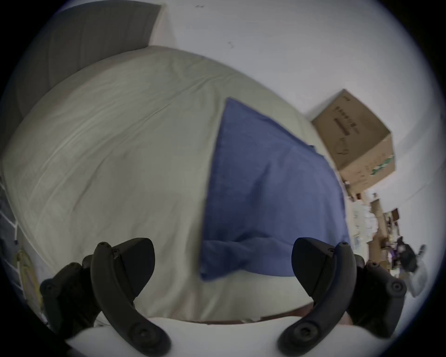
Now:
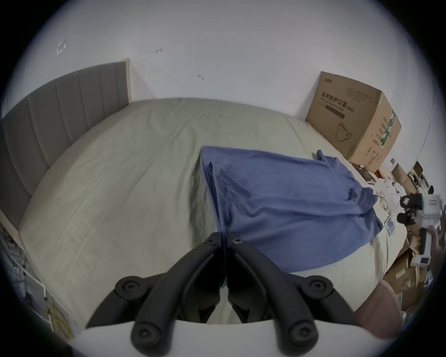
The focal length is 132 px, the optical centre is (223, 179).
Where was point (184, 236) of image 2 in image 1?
[199, 175]
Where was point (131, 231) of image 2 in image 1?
[141, 158]
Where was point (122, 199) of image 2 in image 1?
[135, 125]
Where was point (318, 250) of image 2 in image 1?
[305, 225]
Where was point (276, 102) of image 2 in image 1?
[291, 95]
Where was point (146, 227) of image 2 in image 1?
[159, 158]
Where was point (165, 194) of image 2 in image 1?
[184, 131]
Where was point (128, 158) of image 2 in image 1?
[146, 90]
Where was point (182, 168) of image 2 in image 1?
[204, 115]
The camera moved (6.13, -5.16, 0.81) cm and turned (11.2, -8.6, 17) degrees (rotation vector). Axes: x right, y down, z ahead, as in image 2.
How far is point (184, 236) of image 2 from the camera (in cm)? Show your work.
Same point in image 1: (199, 175)
Lens distortion: too large to triangulate
Depth ≈ 19.3 cm
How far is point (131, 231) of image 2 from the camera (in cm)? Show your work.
Same point in image 1: (141, 158)
Lens distortion: too large to triangulate
Depth ≈ 17.8 cm
